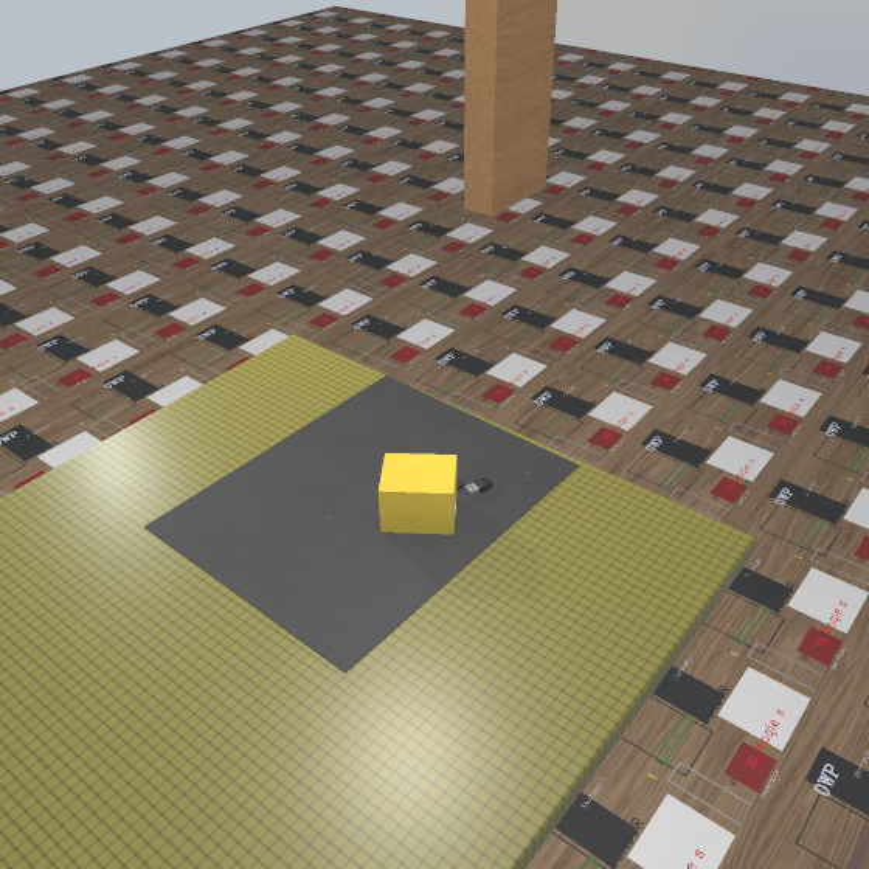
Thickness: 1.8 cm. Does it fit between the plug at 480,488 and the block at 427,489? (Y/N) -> N.
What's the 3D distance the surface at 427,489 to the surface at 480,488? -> Around 9.6 cm.
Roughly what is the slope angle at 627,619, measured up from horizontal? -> Around 0 deg.
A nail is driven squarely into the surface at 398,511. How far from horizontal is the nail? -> Around 0 deg.
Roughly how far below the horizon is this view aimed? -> Around 37 deg.
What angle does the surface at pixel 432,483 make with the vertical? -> Around 90 deg.
